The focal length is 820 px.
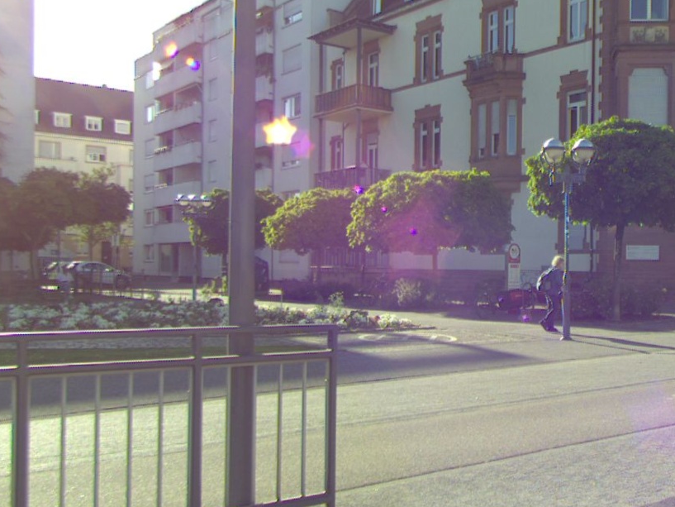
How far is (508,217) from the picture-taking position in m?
27.5

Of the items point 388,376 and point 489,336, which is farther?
point 489,336

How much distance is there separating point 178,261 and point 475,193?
41527 millimetres

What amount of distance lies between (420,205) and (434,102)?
1235cm

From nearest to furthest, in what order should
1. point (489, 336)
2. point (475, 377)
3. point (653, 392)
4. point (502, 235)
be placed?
1. point (653, 392)
2. point (475, 377)
3. point (489, 336)
4. point (502, 235)

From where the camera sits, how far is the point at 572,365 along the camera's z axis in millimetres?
11275

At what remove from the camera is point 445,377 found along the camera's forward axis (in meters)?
10.5

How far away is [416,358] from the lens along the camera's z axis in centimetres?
1258

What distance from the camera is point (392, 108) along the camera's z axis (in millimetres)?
40818

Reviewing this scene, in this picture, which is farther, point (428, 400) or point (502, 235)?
point (502, 235)

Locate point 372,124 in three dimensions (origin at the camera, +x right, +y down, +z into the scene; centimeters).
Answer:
(189, -637, 4246)

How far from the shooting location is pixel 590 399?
774 centimetres

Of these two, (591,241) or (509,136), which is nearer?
(591,241)

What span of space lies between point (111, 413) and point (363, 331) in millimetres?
8622

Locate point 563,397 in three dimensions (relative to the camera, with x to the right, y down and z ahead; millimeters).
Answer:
(2281, 1397, 7999)

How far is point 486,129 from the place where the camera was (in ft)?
113

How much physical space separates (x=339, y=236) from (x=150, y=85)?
137 ft

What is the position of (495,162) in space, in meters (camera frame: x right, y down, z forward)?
(6.56, -3.65, 33.50)

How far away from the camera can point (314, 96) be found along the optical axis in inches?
1896

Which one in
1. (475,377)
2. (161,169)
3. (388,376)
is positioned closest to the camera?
(475,377)

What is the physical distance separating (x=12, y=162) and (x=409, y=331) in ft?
129

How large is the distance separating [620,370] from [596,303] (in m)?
12.2

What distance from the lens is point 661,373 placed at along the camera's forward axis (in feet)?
32.2
